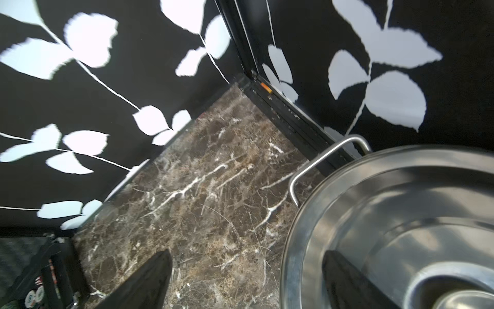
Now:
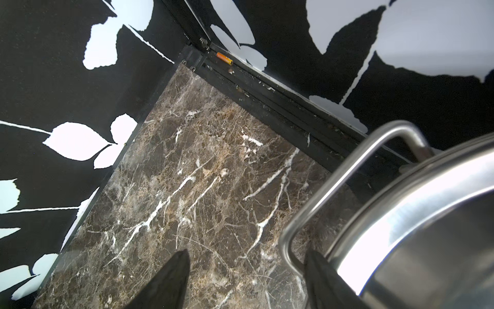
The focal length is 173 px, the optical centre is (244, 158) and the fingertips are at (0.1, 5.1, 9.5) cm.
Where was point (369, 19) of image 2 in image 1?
[361, 86]
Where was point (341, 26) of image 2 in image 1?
[347, 85]
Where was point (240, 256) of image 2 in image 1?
[249, 230]
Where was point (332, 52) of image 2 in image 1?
[341, 99]
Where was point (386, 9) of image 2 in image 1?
[368, 83]
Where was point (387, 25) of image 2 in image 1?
[371, 92]
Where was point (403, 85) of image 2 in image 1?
[380, 127]
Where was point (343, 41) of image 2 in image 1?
[348, 94]
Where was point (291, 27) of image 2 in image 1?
[317, 79]
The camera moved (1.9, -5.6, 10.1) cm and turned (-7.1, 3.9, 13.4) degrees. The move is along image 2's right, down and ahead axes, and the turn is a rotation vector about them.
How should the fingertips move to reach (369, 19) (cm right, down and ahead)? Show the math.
Match in image 1: (361, 86)
Lens distortion: small
With the camera's turn undone = (361, 86) rotated by (7.1, -3.9, -13.4) degrees = (330, 38)
Parallax in x = 330 - 369 = -39 px
Pixels from centre = 330 - 244 = 86 px
Depth = (focal length × move right - pixels from centre × move ahead) / parallax = (173 × 1.9 - 86 × 10.1) / (-39) = (328.7 - 868.6) / (-39) = -539.9 / (-39) = 13.8 cm
Right of the camera ≈ 10.0 cm
Down from the camera ≈ -10.4 cm
Offset = (right, down, depth) - fingertips = (10.0, -10.4, 13.8) - (0.1, 5.1, 9.5) = (9.9, -15.5, 4.3) cm
Between the fingers? no
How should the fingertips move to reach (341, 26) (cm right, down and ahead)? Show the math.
Match in image 1: (347, 85)
Lens distortion: small
With the camera's turn undone = (347, 85) rotated by (7.1, -3.9, -13.4) degrees = (316, 40)
Parallax in x = 316 - 341 = -25 px
Pixels from centre = 316 - 244 = 72 px
Depth = (focal length × move right - pixels from centre × move ahead) / parallax = (173 × 1.9 - 72 × 10.1) / (-25) = (328.7 - 727.2) / (-25) = -398.5 / (-25) = 15.9 cm
Right of the camera ≈ 8.9 cm
Down from the camera ≈ -11.4 cm
Offset = (right, down, depth) - fingertips = (8.9, -11.4, 15.9) - (0.1, 5.1, 9.5) = (8.8, -16.5, 6.4) cm
Between the fingers? no
